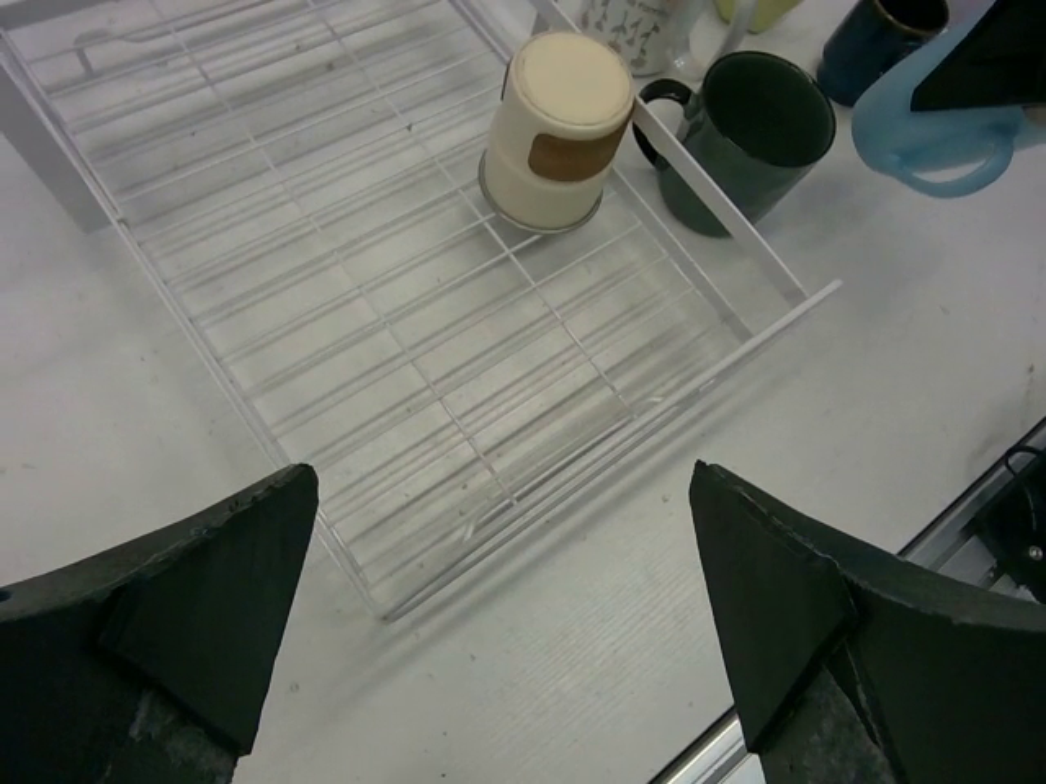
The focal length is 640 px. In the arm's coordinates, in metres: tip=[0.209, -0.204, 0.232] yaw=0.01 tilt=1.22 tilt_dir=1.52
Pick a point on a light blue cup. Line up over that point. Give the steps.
Light blue cup: pixel (902, 142)
Spot straight below the gripper: (444, 585)
Error right in the picture ≈ 0.256 m
Error up in the picture ≈ 0.251 m
Picture right, in the arm's axes = (cos(yaw), sin(yaw)) = (cos(0.01), sin(0.01)) = (1.000, 0.010)
Picture up, in the arm's axes = (-sin(yaw), cos(yaw)) = (-0.010, 1.000)
Move = error right × picture right + error up × picture up = 0.256 × (1.000, 0.010) + 0.251 × (-0.010, 1.000) = (0.253, 0.254) m
Goal = tip + move = (0.209, -0.204) + (0.253, 0.254) = (0.462, 0.050) m
Distance to move = √(0.253² + 0.254²) = 0.359 m
Already lined up (within 0.02 m)? 0.359 ≥ 0.02, so no
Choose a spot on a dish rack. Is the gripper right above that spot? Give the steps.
Dish rack: pixel (463, 366)
Spot straight below the gripper: (444, 585)
Error right in the picture ≈ 0.005 m
Error up in the picture ≈ 0.130 m
Picture right, in the arm's axes = (cos(yaw), sin(yaw)) = (cos(0.01), sin(0.01)) = (1.000, 0.010)
Picture up, in the arm's axes = (-sin(yaw), cos(yaw)) = (-0.010, 1.000)
Move = error right × picture right + error up × picture up = 0.005 × (1.000, 0.010) + 0.130 × (-0.010, 1.000) = (0.004, 0.130) m
Goal = tip + move = (0.209, -0.204) + (0.004, 0.130) = (0.213, -0.074) m
Distance to move = √(0.004² + 0.130²) = 0.130 m
Lined up (within 0.02 m)? 0.130 ≥ 0.02, so no
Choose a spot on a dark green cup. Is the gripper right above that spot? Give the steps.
Dark green cup: pixel (757, 129)
Spot straight below the gripper: (444, 585)
Error right in the picture ≈ 0.195 m
Error up in the picture ≈ 0.299 m
Picture right, in the arm's axes = (cos(yaw), sin(yaw)) = (cos(0.01), sin(0.01)) = (1.000, 0.010)
Picture up, in the arm's axes = (-sin(yaw), cos(yaw)) = (-0.010, 1.000)
Move = error right × picture right + error up × picture up = 0.195 × (1.000, 0.010) + 0.299 × (-0.010, 1.000) = (0.192, 0.301) m
Goal = tip + move = (0.209, -0.204) + (0.192, 0.301) = (0.401, 0.097) m
Distance to move = √(0.192² + 0.301²) = 0.357 m
Lined up (within 0.02 m)? 0.357 ≥ 0.02, so no
